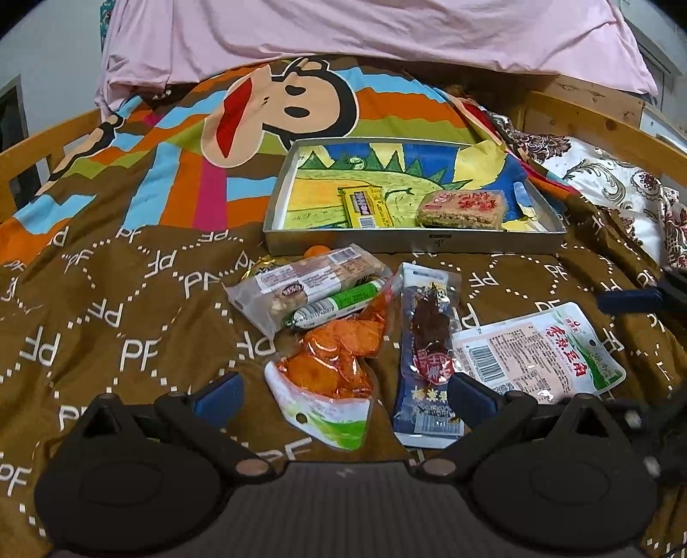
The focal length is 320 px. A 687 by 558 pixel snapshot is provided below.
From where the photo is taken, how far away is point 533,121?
63.9 centimetres

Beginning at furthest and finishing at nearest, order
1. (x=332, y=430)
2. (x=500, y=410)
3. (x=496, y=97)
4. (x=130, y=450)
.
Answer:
(x=496, y=97)
(x=332, y=430)
(x=500, y=410)
(x=130, y=450)

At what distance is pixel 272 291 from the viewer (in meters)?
0.22

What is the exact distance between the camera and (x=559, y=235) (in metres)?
0.31

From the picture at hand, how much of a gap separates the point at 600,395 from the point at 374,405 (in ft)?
0.59

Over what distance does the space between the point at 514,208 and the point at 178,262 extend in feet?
1.38

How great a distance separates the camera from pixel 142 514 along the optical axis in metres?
0.04

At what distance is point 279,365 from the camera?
0.667 ft

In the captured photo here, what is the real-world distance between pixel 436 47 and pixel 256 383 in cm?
77.7

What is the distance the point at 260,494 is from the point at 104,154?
64.5cm

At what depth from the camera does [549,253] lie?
32.7cm

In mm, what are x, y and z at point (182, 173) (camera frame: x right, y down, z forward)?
(-233, -178, 385)

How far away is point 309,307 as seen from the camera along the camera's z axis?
0.23 metres

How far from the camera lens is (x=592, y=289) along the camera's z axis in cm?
26.7

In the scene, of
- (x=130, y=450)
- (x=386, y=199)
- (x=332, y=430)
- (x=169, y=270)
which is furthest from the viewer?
(x=386, y=199)

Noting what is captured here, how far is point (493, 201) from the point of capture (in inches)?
12.89

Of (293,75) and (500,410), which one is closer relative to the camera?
(500,410)

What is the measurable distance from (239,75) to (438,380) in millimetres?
706

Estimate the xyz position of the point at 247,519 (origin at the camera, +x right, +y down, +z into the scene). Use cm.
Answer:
(-1.6, 3.6, 4.1)

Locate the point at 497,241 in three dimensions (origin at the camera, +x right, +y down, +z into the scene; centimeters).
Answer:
(16.5, -6.2, 31.9)

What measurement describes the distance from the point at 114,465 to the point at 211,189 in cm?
41.1

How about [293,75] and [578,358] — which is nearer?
[578,358]

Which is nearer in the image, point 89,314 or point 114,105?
point 89,314
